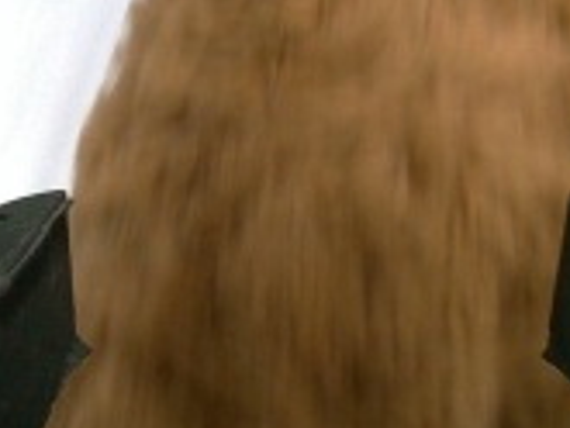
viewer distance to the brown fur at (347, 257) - 0.139 metres
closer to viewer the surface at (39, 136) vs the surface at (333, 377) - the surface at (333, 377)
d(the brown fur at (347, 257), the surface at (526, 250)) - 0.031 metres
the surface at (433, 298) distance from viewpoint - 0.133 metres
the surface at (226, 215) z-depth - 0.147 metres
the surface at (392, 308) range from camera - 0.136 metres
